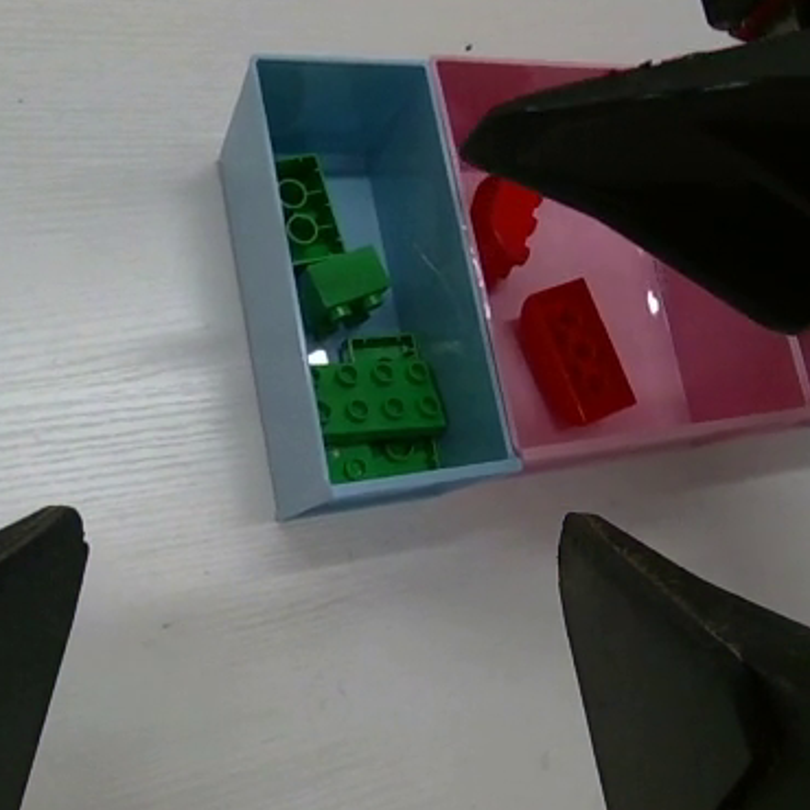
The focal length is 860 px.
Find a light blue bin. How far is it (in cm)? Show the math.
Pixel: (366, 119)
Endpoints: (242, 294), (469, 256)
Apparent span = sqrt((469 - 242)^2 + (294 - 256)^2) = 230 px
Real span: about 9.4 cm
Distance from the camera = focal length * real span / apparent span = 860 * 9.4 / 230 = 35.1 cm
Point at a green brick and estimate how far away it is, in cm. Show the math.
Pixel: (386, 399)
Endpoints: (375, 361), (382, 440)
Apparent span = sqrt((382 - 375)^2 + (440 - 361)^2) = 79 px
Real span: about 3.2 cm
Distance from the camera = focal length * real span / apparent span = 860 * 3.2 / 79 = 34.8 cm
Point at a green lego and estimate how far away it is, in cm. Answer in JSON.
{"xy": [342, 285], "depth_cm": 34.9}
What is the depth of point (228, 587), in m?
0.344
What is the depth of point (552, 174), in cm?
14.5
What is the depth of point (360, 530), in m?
0.367
